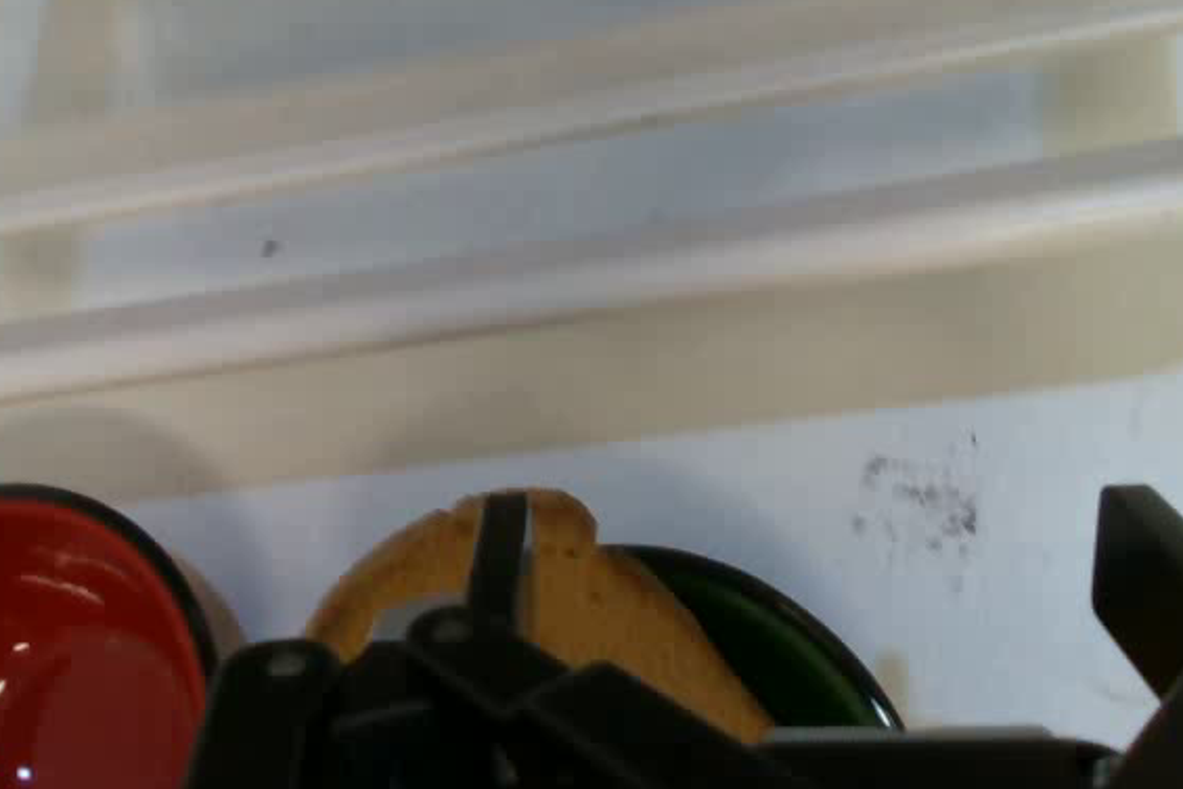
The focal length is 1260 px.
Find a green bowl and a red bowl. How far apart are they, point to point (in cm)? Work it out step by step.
Green bowl: pixel (802, 654), depth ≈ 32.0 cm
Red bowl: pixel (19, 654), depth ≈ 42.2 cm
Difference across the image ≈ 24.2 cm
Depth difference = 42.2 − 32.0 = 10.2 cm
Distance = √(difference across the image² + depth difference²) = √(24.2² + 10.2²) = 26.3 cm
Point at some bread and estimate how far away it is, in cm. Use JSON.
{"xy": [616, 612], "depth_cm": 31.1}
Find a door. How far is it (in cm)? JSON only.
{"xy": [595, 118], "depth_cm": 27.1}
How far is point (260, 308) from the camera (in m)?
0.32
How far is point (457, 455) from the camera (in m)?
0.41
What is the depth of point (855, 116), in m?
0.41
